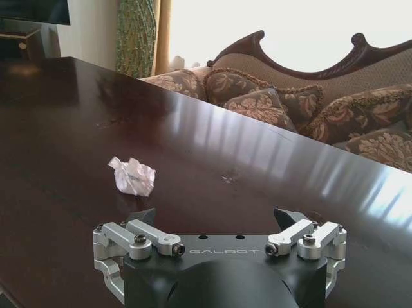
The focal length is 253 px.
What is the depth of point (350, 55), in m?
1.419
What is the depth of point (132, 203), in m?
0.264
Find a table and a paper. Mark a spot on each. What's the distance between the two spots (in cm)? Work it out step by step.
Table: at (65, 129), depth ~ 37.3 cm
Paper: at (133, 177), depth ~ 26.6 cm
Offset across the image ~ 14.6 cm
Depth offset = 37.3 - 26.6 = 10.7 cm
Distance = sqrt(offset across the image**2 + depth offset**2) = sqrt(14.6**2 + 10.7**2) = 18.1 cm
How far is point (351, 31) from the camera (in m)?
1.444
